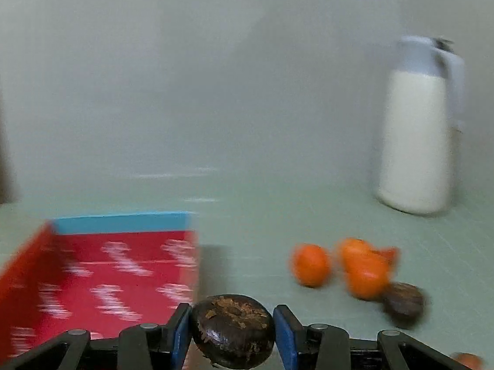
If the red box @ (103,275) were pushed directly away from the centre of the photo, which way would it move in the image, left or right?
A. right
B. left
B.
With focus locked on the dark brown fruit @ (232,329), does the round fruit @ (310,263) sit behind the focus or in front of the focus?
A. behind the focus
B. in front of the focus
A.
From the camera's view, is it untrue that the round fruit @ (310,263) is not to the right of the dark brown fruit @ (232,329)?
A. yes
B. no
A.
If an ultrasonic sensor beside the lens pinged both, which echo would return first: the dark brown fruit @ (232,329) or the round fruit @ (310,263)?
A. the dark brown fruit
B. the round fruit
A.
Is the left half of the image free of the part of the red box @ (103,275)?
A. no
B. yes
A.
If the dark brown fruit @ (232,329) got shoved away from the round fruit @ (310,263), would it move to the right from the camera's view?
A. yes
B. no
B.
